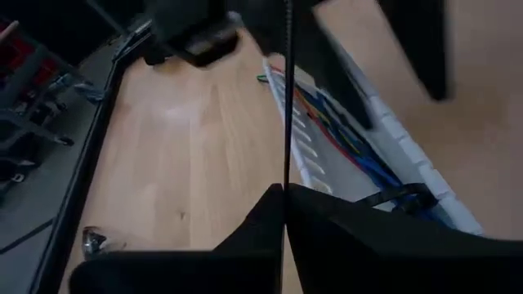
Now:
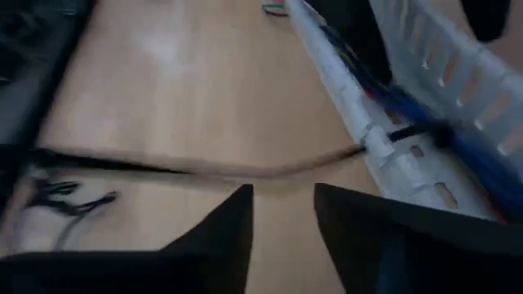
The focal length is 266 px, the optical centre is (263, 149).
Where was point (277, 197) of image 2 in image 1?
hidden
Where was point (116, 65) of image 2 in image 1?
[146, 137]
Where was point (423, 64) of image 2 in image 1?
moved
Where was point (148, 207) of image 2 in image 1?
hidden
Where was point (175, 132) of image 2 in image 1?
[213, 192]
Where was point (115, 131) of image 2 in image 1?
[155, 199]
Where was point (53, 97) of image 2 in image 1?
[91, 175]
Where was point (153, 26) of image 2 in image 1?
[175, 97]
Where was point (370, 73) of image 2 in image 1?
moved
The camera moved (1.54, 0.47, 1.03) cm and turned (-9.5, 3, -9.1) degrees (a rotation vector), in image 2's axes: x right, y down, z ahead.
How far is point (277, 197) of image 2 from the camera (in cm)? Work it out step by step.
Same point in image 1: hidden, so can't triangulate
Estimated depth ≈ 15.5 cm
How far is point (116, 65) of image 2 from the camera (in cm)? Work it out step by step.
Same point in image 1: (146, 137)
Lens distortion: small
With the camera's turn undone = (146, 137) rotated by (9.5, -3, 9.1) degrees = (133, 71)
Shift in x = 133 - 116 = 17 px
Pixels from centre = 133 - 263 = -130 px
Depth = (focal length · move right - pixels from centre · move ahead) / shift = (266 · 1.54 - (-130) · 1.03) / 17 = (409.64 - (-133.9)) / 17 = 543.54 / 17 = 32.0 cm
